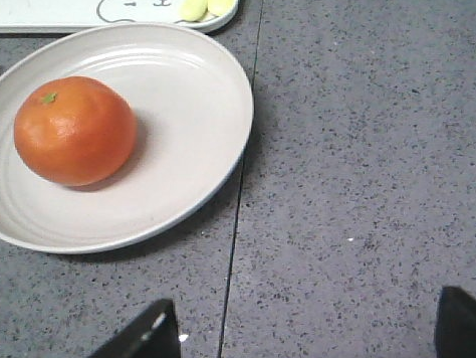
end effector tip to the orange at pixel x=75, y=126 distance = 241 mm.
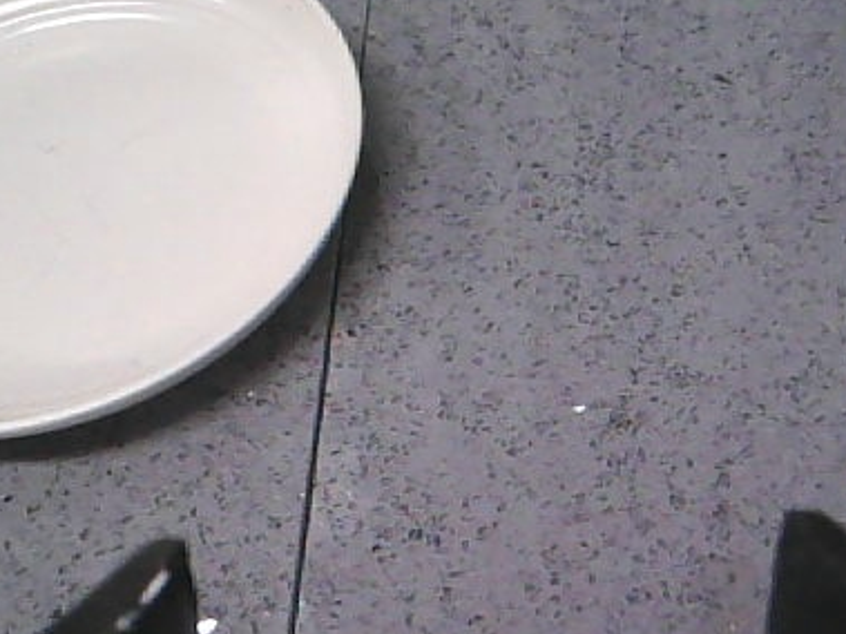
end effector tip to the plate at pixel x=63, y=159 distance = 295 mm.
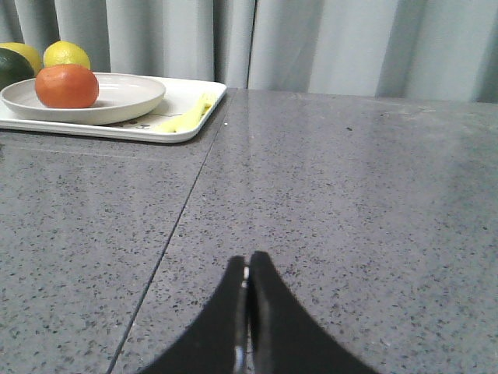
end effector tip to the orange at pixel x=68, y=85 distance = 439 mm.
